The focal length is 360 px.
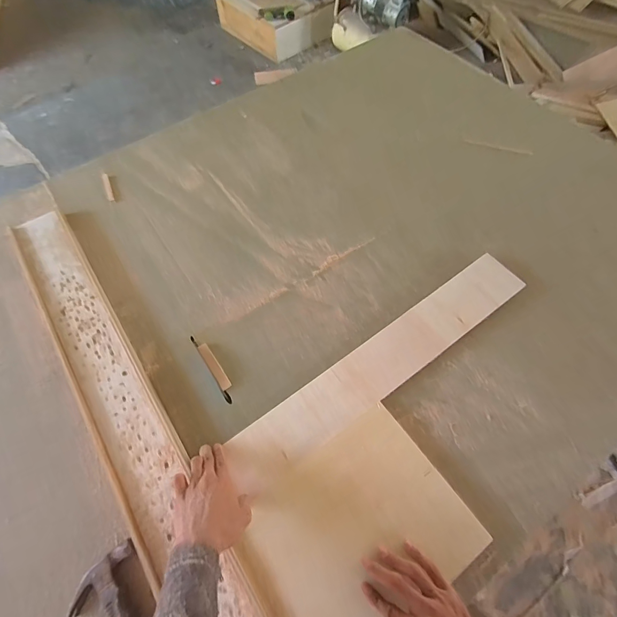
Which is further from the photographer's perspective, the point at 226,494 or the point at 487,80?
the point at 487,80

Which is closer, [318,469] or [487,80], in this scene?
[318,469]

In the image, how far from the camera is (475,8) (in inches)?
76.72

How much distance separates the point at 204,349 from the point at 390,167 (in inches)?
24.05

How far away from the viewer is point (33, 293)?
2.310ft

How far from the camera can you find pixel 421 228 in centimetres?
79.3

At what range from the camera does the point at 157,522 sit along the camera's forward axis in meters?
0.532

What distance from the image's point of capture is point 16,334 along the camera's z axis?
70.1 cm

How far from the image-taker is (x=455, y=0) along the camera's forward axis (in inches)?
82.58

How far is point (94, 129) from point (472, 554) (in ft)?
7.845

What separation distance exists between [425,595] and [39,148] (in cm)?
246.6

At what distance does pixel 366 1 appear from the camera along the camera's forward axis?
200.8 cm

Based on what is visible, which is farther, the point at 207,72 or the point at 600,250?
the point at 207,72

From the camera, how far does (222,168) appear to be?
89.2cm

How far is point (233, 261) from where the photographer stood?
2.512 feet

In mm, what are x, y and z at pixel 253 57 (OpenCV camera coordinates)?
(-348, -1595, 2262)

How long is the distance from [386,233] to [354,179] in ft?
0.577

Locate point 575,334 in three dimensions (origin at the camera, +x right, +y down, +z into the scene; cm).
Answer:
(50.3, 4.9, 67.2)

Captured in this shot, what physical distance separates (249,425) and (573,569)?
1.213 metres

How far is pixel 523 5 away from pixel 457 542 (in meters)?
2.447

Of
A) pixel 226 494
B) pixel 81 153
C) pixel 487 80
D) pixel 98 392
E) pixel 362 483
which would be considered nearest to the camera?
pixel 226 494

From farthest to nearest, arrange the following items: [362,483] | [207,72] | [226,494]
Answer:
[207,72], [362,483], [226,494]

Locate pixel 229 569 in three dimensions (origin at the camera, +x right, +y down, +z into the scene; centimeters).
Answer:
(-11.3, 37.0, 50.4)
